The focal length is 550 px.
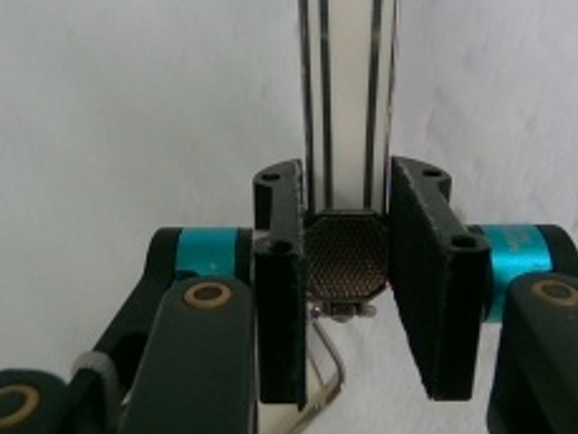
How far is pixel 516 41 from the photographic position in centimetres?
14.5

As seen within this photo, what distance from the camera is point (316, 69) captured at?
0.077 m

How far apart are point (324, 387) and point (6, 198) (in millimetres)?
104

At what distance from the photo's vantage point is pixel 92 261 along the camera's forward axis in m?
0.156

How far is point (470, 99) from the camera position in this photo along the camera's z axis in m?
0.147

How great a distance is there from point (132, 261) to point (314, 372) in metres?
0.059

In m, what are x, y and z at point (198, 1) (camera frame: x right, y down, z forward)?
(-0.025, -0.060, 0.149)

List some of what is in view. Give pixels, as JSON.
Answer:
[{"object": "magnifying glass lens", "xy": [349, 36]}]

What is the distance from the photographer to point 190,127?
0.499 feet

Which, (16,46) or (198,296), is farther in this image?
(16,46)

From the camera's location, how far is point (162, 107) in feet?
0.499

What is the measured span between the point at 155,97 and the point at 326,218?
0.086 m

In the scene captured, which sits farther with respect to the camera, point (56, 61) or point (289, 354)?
point (56, 61)

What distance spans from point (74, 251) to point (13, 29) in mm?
66

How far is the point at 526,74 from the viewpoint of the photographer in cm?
14.6

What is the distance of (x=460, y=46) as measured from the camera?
5.76 inches

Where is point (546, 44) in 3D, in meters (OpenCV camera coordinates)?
(0.069, -0.047, 0.145)

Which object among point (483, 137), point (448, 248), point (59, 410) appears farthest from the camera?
point (483, 137)
